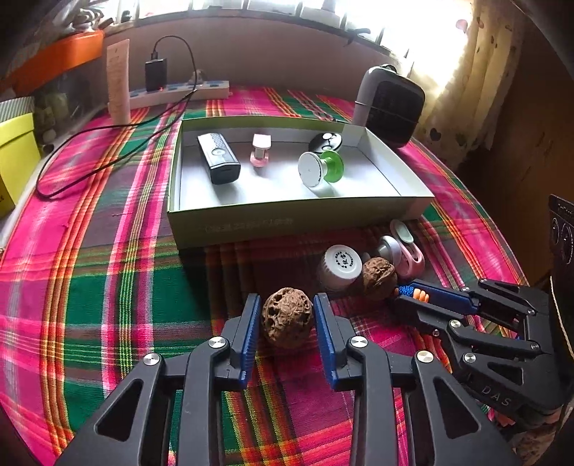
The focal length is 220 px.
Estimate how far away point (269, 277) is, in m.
0.14
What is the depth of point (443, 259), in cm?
18.8
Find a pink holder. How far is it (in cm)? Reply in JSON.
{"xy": [408, 251], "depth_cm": 15.9}
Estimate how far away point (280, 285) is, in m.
0.14
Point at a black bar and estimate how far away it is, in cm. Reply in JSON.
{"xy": [219, 157], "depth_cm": 17.2}
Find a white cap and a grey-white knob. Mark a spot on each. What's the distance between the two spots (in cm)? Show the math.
White cap: pixel (339, 266), depth ≈ 13.5 cm
Grey-white knob: pixel (389, 250), depth ≈ 14.9 cm
Offset across the image ≈ 4.3 cm
Depth offset = 14.9 - 13.5 = 1.4 cm
Straight-line distance = sqrt(offset across the image^2 + depth offset^2) = sqrt(4.3^2 + 1.4^2) = 4.5 cm
